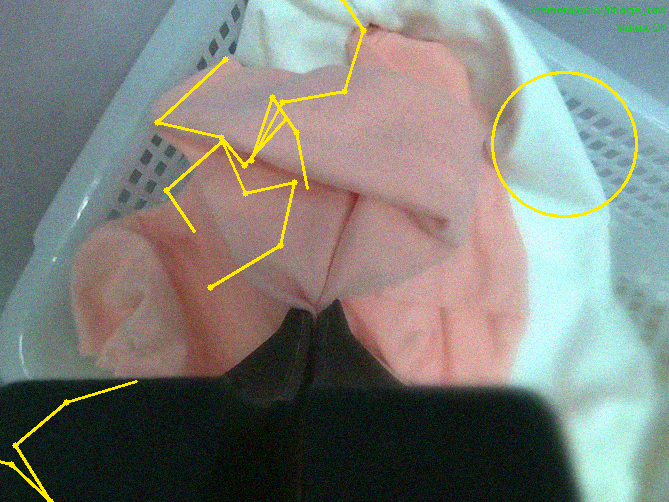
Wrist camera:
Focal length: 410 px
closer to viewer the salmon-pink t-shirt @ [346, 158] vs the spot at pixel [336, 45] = The salmon-pink t-shirt @ [346, 158]
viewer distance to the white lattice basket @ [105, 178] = 172 mm
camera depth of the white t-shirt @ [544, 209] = 276 mm
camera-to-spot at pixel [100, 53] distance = 169 mm
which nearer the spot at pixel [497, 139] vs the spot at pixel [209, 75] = The spot at pixel [209, 75]
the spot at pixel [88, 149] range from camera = 168 mm
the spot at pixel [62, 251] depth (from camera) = 167 mm
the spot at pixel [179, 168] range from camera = 215 mm
